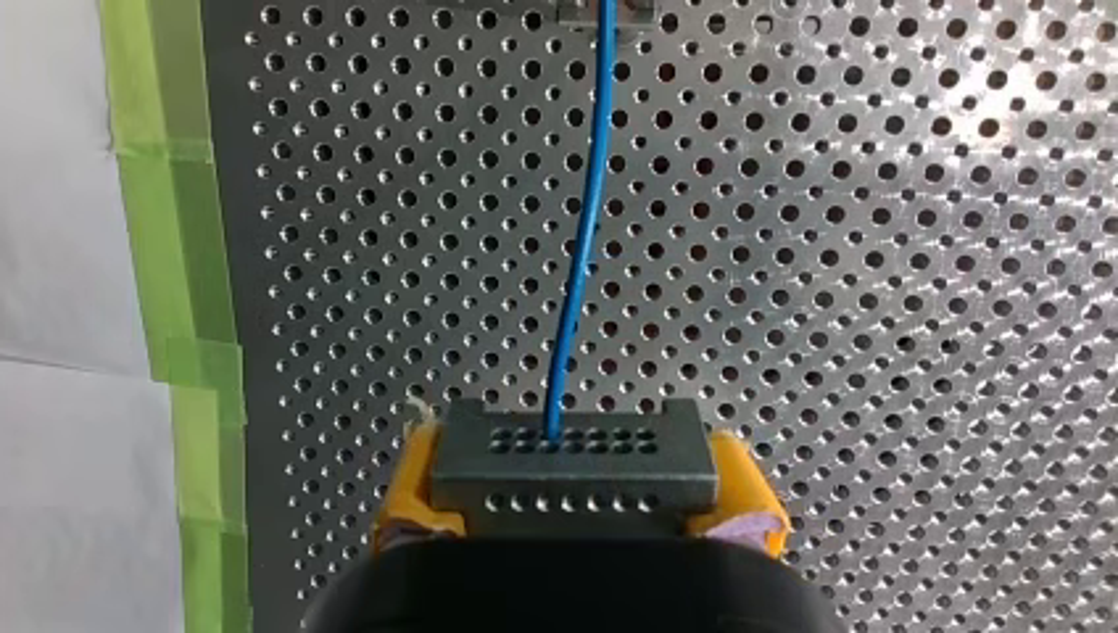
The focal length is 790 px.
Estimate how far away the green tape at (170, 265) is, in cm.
43.0
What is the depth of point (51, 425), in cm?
44.7
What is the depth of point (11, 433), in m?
0.453
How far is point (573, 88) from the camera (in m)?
0.358
